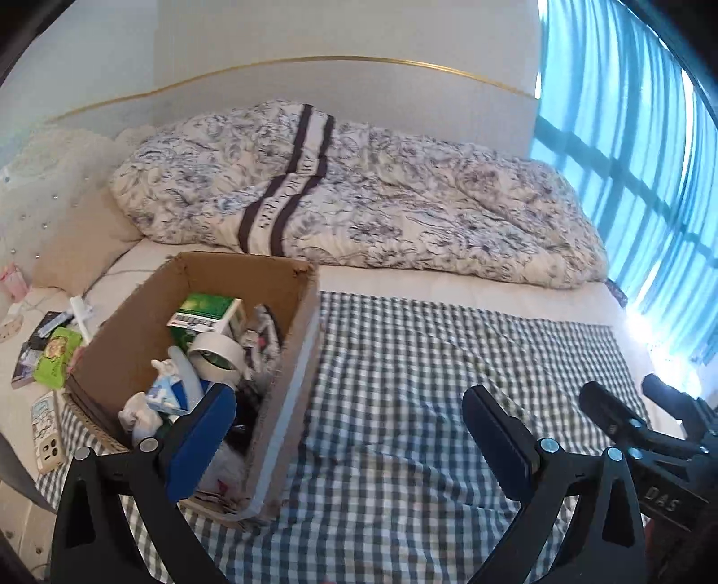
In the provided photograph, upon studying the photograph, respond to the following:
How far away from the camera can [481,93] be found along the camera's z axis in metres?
0.87

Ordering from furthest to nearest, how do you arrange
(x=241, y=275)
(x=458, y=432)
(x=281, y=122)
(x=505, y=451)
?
(x=281, y=122)
(x=241, y=275)
(x=458, y=432)
(x=505, y=451)

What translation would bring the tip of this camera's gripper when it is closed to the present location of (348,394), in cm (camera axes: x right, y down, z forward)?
(0.0, 8.0, 22.6)

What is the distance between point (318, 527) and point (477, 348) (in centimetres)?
36.3

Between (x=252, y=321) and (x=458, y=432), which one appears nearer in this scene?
(x=458, y=432)

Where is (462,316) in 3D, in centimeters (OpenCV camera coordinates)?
(21.1, 1.6, 47.9)

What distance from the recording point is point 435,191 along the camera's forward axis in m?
0.76

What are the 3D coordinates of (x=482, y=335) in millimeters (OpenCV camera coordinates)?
(236, 49, 447)

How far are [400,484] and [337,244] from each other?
1.538 ft

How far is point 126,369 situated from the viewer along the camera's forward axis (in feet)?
0.84

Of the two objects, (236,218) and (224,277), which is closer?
(224,277)

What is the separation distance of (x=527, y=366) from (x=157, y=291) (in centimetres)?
57.6

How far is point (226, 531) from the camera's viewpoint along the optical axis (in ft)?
0.67

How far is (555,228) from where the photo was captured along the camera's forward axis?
57.5cm

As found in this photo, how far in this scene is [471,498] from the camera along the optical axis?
24.2 centimetres

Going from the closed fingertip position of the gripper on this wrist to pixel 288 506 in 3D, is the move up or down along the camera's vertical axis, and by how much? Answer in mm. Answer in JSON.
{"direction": "down", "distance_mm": 180}

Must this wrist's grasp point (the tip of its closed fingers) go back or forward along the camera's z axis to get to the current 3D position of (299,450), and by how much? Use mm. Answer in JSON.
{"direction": "forward", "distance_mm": 161}

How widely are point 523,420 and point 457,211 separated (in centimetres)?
56.4

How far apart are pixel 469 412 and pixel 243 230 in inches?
24.80

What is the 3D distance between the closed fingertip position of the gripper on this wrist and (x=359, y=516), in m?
0.22

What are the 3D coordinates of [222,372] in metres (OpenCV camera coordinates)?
(-0.160, 0.082, 0.320)

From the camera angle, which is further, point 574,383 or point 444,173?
point 444,173

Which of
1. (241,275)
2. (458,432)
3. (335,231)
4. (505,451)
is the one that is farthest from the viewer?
(335,231)

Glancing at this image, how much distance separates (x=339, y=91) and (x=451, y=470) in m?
1.37

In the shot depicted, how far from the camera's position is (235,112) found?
75.9 centimetres

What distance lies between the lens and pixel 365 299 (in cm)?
50.6

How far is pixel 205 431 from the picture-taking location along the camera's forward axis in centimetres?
7.6
